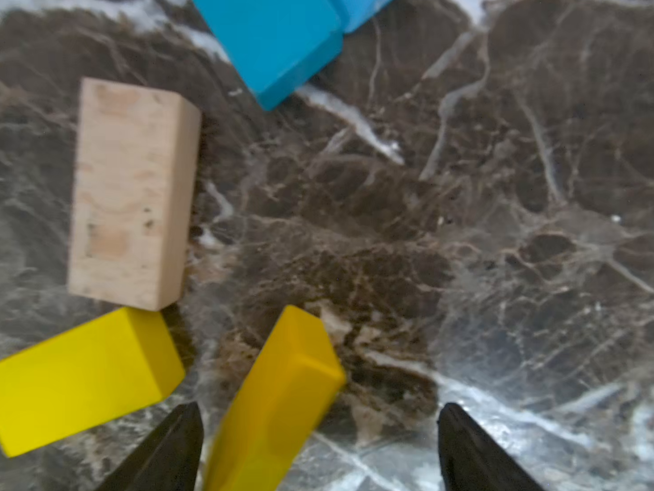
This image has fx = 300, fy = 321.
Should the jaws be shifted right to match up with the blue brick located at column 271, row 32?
nope

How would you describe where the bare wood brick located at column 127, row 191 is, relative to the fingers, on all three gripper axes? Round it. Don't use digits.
five centimetres to the left, six centimetres up and two centimetres forward

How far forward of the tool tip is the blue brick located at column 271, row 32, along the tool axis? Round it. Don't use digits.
three centimetres

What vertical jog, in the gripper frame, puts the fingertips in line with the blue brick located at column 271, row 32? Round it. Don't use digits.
ten centimetres up

